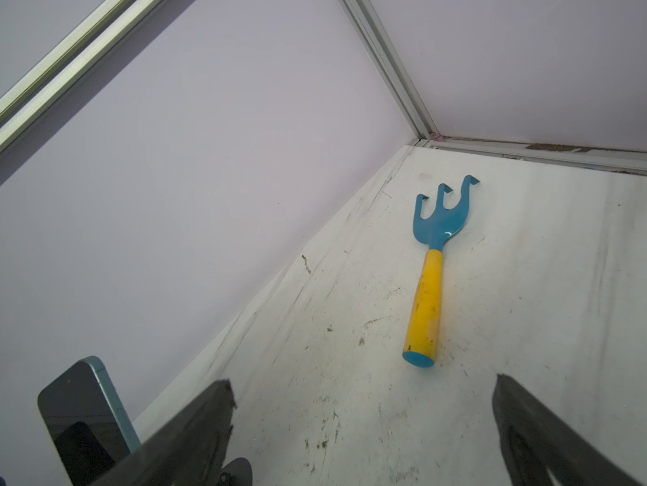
To center the phone seen at column 79, row 403 on the tool axis, the gripper moves 218 mm left and 114 mm down.
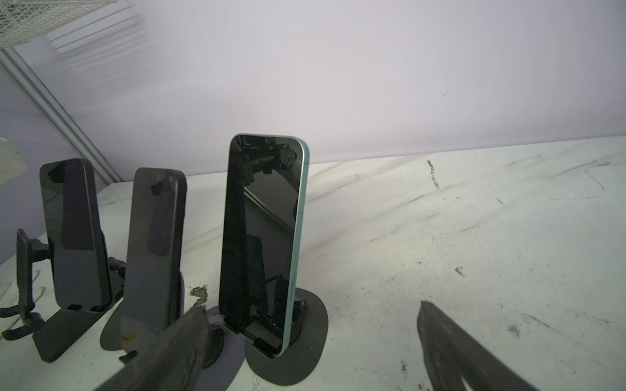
To center the phone seen at column 268, row 160 on the tool axis, the gripper moves 30 mm left and 37 mm up.
